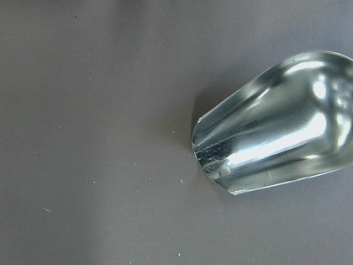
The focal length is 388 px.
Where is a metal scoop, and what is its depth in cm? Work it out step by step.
Location: (292, 124)
Opposite edges: (290, 57), (319, 175)
Span in pixels = √((319 − 290)² + (175 − 57)²) = 122 px
Actual span ≈ 9.9 cm
Distance = focal length × actual span / span in pixels = 388 × 9.9 / 122 = 31.5 cm
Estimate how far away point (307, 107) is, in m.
0.31
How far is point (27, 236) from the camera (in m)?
0.33
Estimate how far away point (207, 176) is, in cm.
33.8
